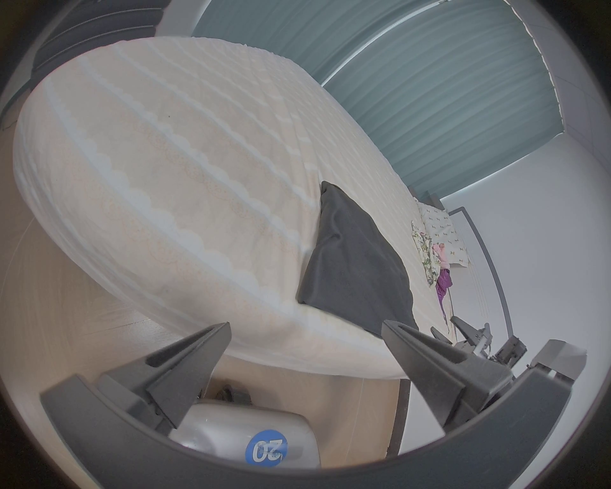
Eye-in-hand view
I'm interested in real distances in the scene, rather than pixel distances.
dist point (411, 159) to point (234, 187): 192.4 cm
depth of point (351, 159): 47.9 cm
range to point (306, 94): 50.4 cm
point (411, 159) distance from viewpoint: 142.1 cm
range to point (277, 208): 19.4 cm
